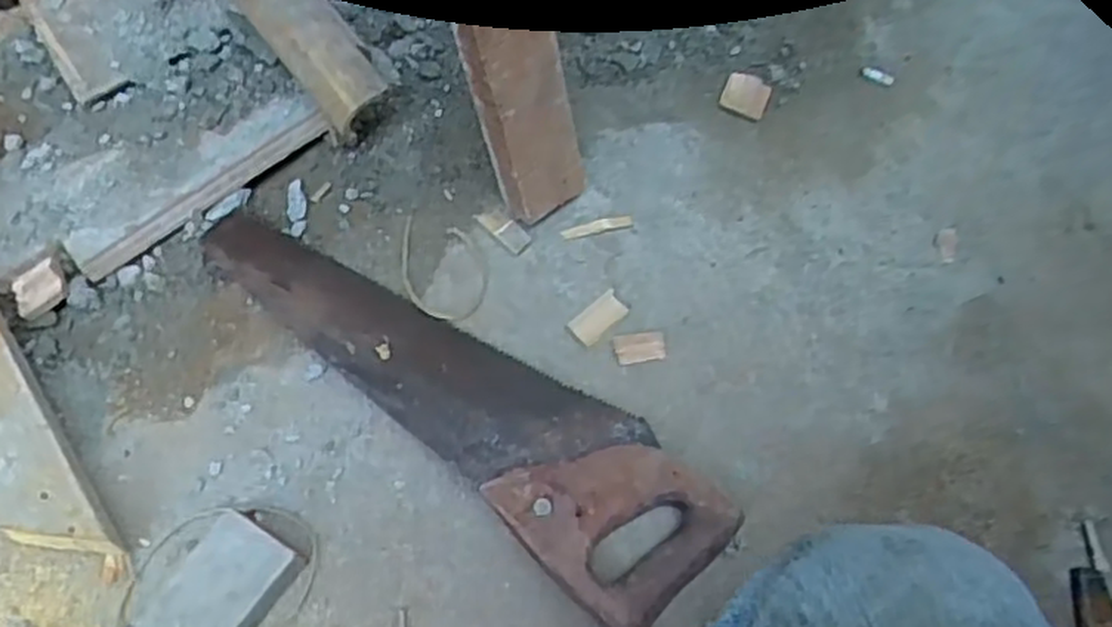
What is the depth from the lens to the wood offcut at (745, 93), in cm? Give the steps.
Edge pixels: (724, 86), (767, 105)
Actual size across the line of sight ≈ 4.3 cm
Apparent size = √((767 - 724)² + (105 - 86)²) = 47 px
Focal length ≈ 830 px
Distance = focal length × actual size / apparent size = 830 × 4.3 / 47 = 75.9 cm
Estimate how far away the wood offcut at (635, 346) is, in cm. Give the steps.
Edge pixels: (614, 351), (664, 343)
Actual size across the line of sight ≈ 4.0 cm
Apparent size = √((664 - 614)² + (351 - 343)²) = 51 px
Distance = focal length × actual size / apparent size = 830 × 4.0 / 51 = 65.1 cm
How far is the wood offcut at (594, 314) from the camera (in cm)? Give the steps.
Edge pixels: (576, 338), (620, 300)
Actual size across the line of sight ≈ 4.5 cm
Apparent size = √((620 - 576)² + (338 - 300)²) = 58 px
Distance = focal length × actual size / apparent size = 830 × 4.5 / 58 = 64.4 cm
